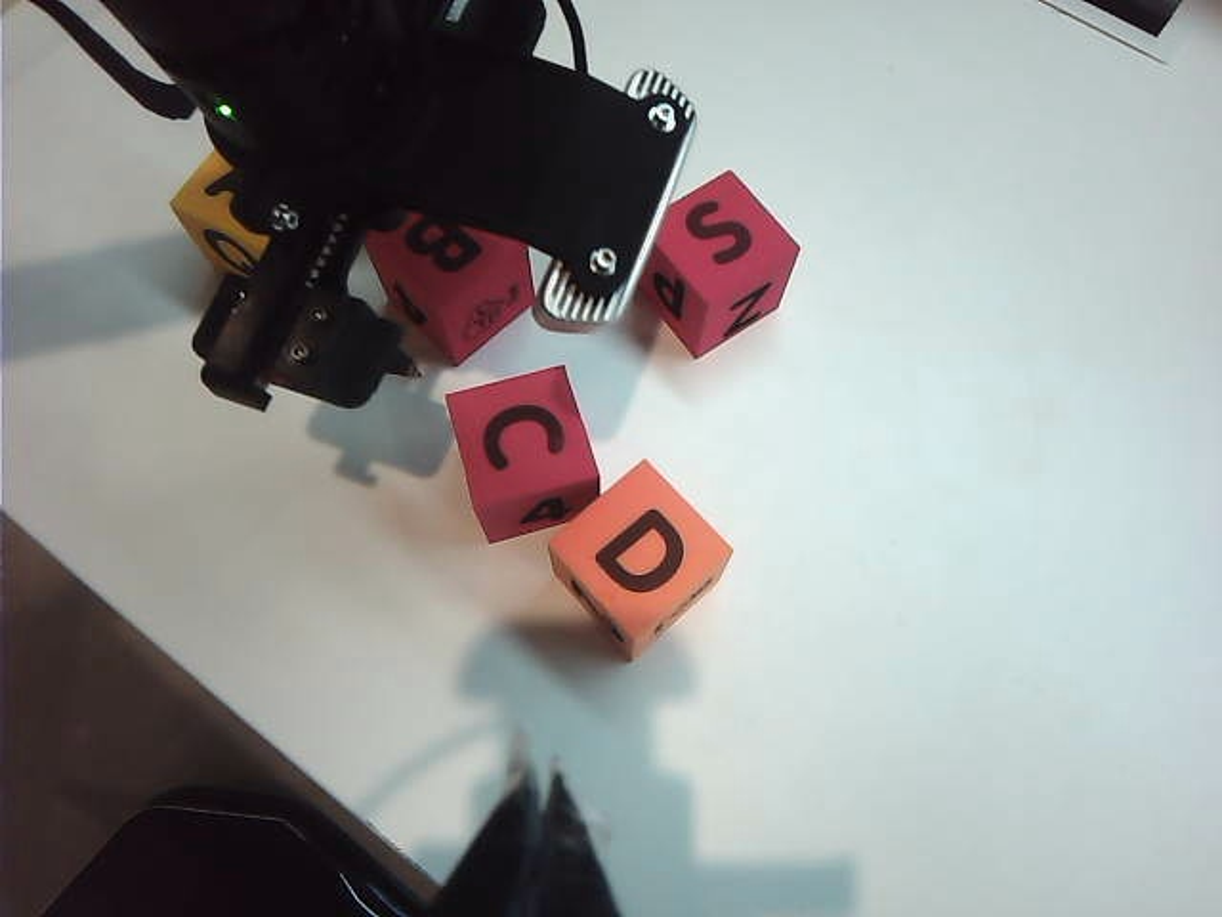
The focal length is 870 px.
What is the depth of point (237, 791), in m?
1.018
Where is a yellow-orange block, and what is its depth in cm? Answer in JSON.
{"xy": [231, 247], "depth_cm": 38.4}
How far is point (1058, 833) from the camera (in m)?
0.340
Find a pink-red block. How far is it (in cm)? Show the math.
Location: (520, 428)
Edge pixels: (504, 379), (546, 526)
Apparent size = √((546 - 504)² + (526 - 379)²) = 153 px
Actual size ≈ 6.5 cm
Depth = focal length × actual size / apparent size = 870 × 6.5 / 153 = 37.0 cm
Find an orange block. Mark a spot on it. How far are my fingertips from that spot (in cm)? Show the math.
Where the fingertips would meet: pixel (541, 794), depth ≈ 9.6 cm
Orange block: pixel (638, 554), depth ≈ 32.5 cm
Ahead = object depth - fingertip depth = 32.5 - 9.6 = 22.9 cm
Right of the fingertips ≈ 1.5 cm
Down from the fingertips ≈ 0.0 cm
Straight-line distance = √(ahead² + right² + down²) = √(22.9² + 1.5² + 0.0²) = 22.9 cm
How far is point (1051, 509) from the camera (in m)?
0.388
